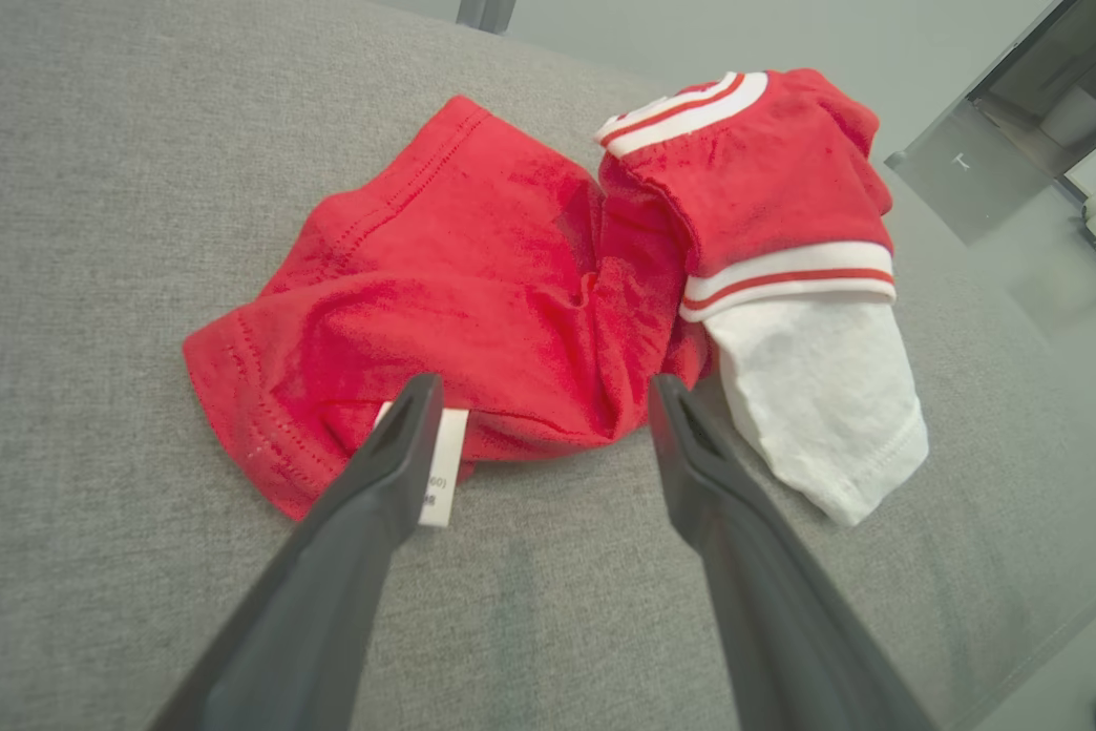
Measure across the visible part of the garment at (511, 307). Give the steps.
Actual span ≈ 23.0 cm
Edge pixels: (222, 317), (892, 295)
Span in pixels = √((892 - 222)² + (317 - 295)²) = 670 px
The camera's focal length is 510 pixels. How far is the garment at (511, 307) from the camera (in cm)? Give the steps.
Distance from the camera = focal length × actual span / span in pixels = 510 × 23.0 / 670 = 17.5 cm
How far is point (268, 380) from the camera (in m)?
0.134
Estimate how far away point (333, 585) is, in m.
0.064
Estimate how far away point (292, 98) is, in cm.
22.6
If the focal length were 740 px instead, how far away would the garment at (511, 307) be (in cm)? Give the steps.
Distance from the camera = focal length × actual span / span in pixels = 740 × 23.0 / 670 = 25.4 cm
